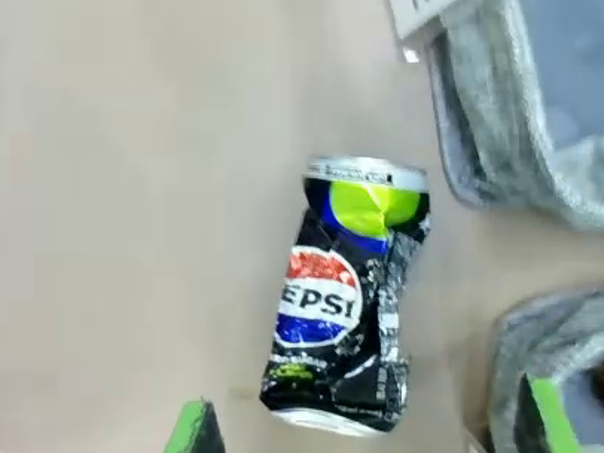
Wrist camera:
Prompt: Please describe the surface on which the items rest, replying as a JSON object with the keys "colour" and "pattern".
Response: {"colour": "beige", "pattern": "plain"}

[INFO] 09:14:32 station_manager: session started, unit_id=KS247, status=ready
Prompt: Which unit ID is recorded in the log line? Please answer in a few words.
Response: Unit ID KS247

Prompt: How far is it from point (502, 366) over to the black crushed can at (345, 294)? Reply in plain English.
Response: 8 cm

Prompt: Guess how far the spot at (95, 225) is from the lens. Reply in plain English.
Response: 29 cm, roughly.

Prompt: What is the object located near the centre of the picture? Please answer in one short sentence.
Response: It is a crushed black Pepsi can.

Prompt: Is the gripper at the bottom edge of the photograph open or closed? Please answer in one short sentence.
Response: The gripper is open.

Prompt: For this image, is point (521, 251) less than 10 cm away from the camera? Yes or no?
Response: No

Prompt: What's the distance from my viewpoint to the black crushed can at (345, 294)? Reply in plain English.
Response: Somewhere near 23 cm.

